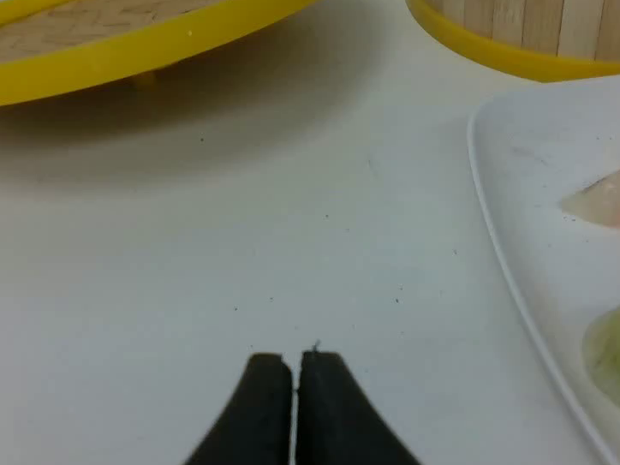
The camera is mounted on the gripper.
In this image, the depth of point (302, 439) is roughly 10.3 cm.
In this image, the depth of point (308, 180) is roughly 37.0 cm.
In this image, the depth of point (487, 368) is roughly 28.1 cm.
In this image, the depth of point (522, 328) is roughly 29.2 cm.
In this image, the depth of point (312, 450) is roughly 9.3 cm.
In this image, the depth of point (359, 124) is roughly 40.0 cm.
